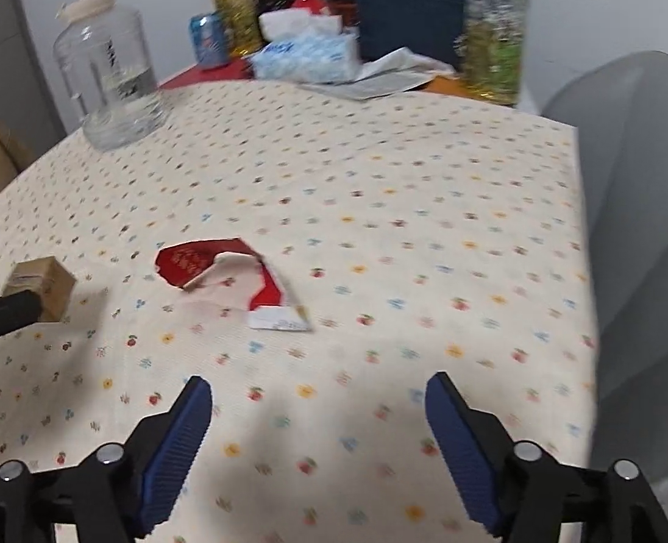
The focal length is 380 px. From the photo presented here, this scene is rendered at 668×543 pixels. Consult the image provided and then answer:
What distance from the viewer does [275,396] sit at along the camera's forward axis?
17.9 cm

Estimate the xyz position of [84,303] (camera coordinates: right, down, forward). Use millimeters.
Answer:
(-179, 22, 225)

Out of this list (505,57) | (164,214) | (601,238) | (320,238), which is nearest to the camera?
(320,238)

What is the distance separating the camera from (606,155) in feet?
1.25

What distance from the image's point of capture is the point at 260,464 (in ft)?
0.51

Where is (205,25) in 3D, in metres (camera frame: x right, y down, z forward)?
(-0.227, -0.450, 0.545)

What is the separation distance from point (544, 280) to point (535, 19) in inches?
29.86

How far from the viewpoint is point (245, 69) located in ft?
1.91

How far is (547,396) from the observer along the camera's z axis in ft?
0.55

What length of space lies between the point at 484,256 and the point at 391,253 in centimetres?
6.4

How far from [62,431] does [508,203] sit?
0.35 m

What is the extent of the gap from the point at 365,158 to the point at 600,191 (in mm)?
341

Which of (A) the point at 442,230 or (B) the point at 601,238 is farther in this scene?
(B) the point at 601,238

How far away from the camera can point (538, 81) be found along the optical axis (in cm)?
71.1

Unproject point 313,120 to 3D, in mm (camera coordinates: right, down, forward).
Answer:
(-21, -165, 388)

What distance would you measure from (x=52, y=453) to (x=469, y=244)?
29.8cm

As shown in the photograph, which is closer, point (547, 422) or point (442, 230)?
point (547, 422)

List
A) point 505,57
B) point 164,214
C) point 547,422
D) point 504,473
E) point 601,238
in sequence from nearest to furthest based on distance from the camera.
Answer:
point 504,473
point 547,422
point 164,214
point 505,57
point 601,238

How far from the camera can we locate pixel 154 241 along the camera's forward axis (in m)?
0.27

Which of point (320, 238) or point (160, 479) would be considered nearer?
point (160, 479)

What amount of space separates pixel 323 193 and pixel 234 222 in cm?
7.3

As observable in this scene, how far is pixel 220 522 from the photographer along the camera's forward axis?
134 millimetres

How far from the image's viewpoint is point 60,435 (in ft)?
0.52
